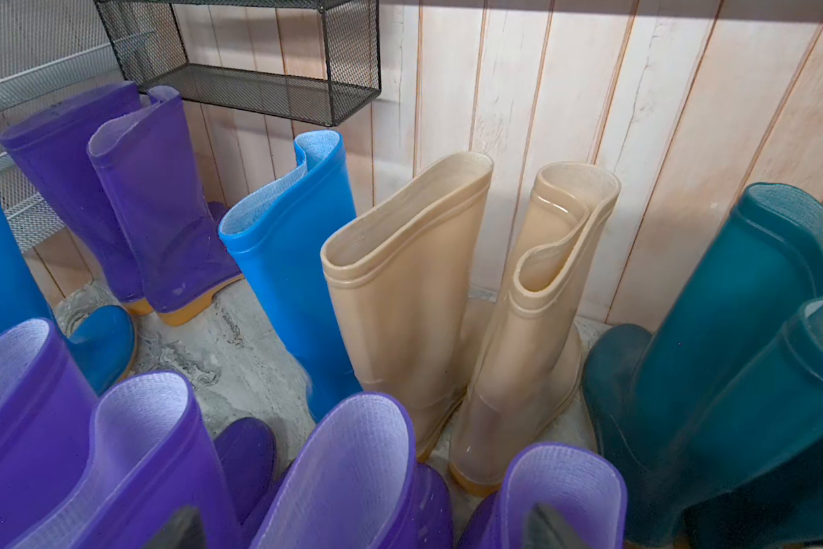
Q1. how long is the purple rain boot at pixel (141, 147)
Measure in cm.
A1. 25.9

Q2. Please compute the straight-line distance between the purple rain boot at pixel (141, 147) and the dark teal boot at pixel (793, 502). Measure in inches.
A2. 24.0

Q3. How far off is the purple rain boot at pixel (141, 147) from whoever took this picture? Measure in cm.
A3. 48.7

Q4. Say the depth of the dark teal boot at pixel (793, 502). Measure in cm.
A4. 27.5

